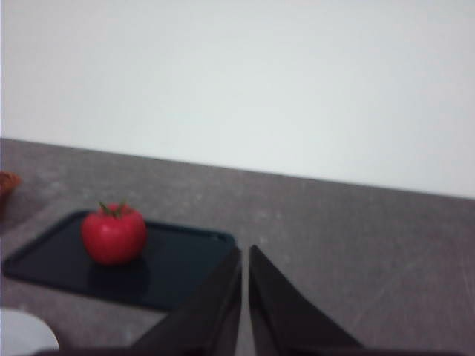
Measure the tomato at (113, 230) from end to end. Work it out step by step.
Actual size ≈ 8.0 cm
Opposite edges: (113, 204), (113, 264)
Size in the image = 264 - 204 = 60 px
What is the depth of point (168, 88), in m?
0.730
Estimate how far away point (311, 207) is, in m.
0.616
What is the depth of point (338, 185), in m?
0.718
